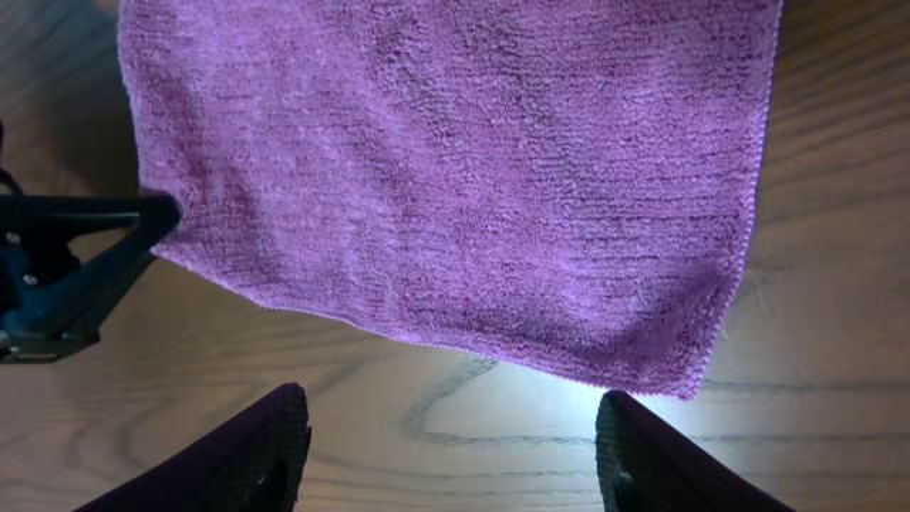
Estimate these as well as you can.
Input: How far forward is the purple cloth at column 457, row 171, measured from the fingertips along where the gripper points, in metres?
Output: 0.117 m
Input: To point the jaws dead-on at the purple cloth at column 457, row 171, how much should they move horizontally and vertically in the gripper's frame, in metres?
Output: 0.002 m right, 0.023 m up
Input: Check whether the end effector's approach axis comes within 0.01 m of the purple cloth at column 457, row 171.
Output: no
